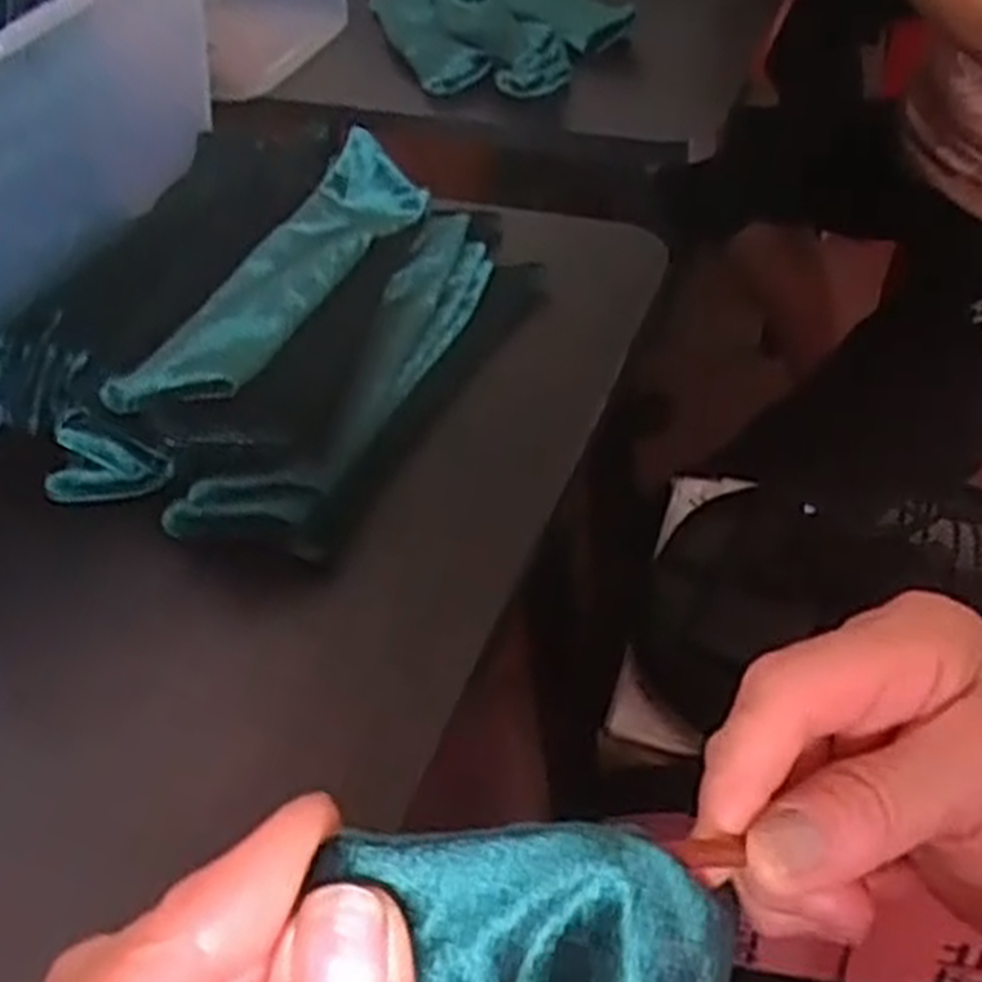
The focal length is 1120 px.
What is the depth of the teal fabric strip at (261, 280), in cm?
44.4
